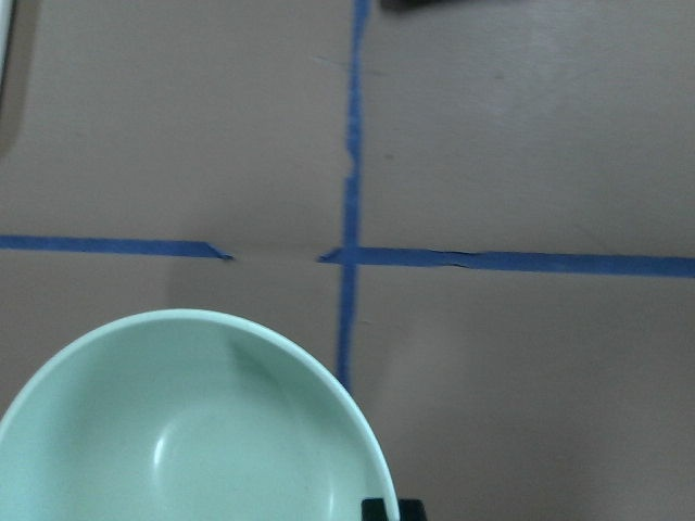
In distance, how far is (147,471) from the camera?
197 mm

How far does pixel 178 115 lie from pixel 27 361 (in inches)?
7.50

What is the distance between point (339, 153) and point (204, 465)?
0.589ft

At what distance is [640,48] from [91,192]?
0.335 m

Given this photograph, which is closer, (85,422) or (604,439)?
(85,422)

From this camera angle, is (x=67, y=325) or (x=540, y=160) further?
(x=67, y=325)

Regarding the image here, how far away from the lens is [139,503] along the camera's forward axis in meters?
0.195

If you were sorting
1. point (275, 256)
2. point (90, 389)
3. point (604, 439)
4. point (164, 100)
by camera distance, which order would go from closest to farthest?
point (90, 389), point (604, 439), point (275, 256), point (164, 100)

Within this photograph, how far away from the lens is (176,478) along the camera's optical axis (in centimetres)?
19.8

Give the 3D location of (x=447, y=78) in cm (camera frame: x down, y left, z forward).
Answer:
(-10.2, -5.6, 28.3)

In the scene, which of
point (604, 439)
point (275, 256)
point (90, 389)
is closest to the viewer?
point (90, 389)

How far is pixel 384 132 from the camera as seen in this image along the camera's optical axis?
0.288m

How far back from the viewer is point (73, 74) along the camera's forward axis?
1.122 ft

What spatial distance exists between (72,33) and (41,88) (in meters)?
0.044

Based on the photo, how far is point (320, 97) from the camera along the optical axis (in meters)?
0.299

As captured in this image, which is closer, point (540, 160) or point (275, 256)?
point (540, 160)

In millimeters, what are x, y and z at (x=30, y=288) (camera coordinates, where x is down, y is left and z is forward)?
(20, 212, 335)

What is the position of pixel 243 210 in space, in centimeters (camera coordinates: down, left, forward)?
(-3.0, 6.4, 30.4)

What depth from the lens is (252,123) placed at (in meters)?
0.308

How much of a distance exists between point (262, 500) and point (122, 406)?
65 mm

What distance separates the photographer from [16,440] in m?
0.176

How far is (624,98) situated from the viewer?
0.855 ft

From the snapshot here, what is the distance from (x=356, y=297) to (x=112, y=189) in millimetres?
177
